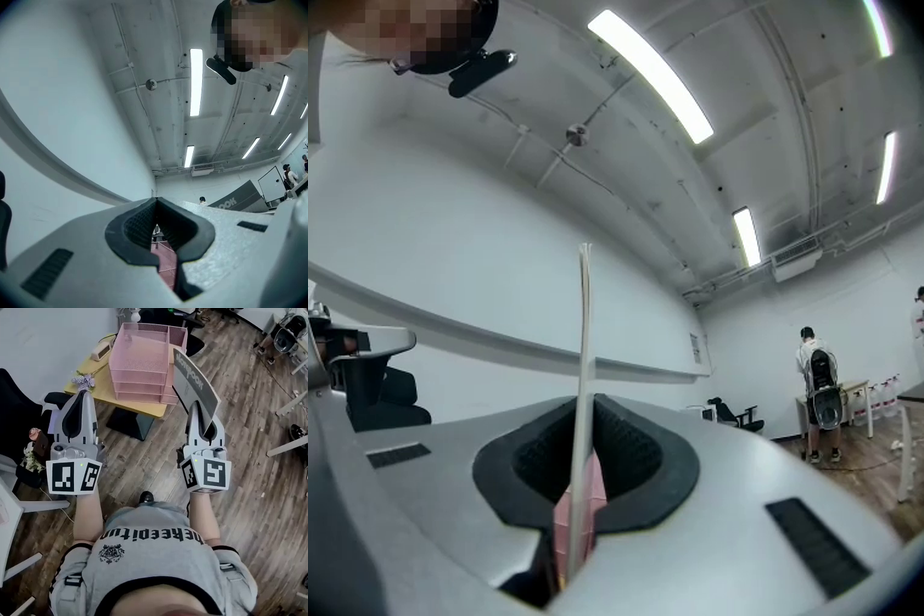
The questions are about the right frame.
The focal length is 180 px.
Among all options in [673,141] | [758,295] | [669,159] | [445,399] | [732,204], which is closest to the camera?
[445,399]

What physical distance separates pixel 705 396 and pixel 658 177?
3.834 m

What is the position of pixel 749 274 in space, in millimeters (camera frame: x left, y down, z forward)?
(-2721, -659, 3352)

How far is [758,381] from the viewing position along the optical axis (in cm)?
308.8

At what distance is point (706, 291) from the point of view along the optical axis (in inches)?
147.50

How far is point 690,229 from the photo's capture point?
264.3cm

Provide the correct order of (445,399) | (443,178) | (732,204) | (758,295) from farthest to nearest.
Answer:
(758,295) > (732,204) > (443,178) > (445,399)

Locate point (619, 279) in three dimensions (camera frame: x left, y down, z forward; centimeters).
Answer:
(-5.5, -34.3, 219.5)

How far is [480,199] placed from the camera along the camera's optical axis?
1092 mm

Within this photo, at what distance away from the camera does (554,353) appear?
4.486 feet

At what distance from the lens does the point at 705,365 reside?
3.570 meters

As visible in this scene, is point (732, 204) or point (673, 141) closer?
point (673, 141)

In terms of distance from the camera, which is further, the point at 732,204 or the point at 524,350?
the point at 732,204

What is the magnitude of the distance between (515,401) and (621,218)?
228.8cm

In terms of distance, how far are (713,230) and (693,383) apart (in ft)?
8.638

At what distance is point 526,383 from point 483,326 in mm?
490

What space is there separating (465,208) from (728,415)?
4.812 metres

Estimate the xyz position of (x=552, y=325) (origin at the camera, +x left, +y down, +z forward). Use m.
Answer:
(0.458, 0.129, 1.267)

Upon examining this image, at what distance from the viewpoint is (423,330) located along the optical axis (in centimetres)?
71.0

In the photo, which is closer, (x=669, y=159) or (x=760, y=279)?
(x=669, y=159)

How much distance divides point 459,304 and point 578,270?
107.2 centimetres

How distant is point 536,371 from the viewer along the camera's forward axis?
3.924 feet

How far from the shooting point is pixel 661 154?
1.684 m
